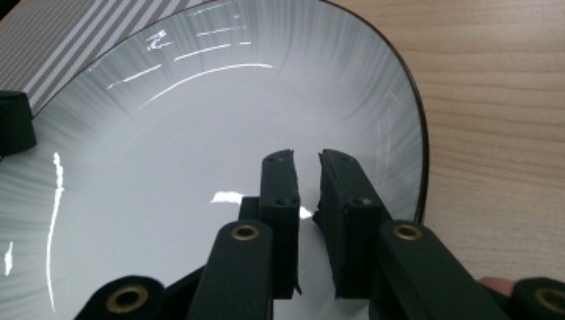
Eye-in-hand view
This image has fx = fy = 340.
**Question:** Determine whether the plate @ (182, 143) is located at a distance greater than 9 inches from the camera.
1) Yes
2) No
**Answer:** 2

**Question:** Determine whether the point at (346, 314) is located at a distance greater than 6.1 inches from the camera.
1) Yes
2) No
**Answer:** 2

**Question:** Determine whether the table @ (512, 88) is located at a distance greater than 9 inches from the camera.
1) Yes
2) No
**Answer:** 2

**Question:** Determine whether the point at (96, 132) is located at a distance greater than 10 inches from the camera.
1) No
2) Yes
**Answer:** 1

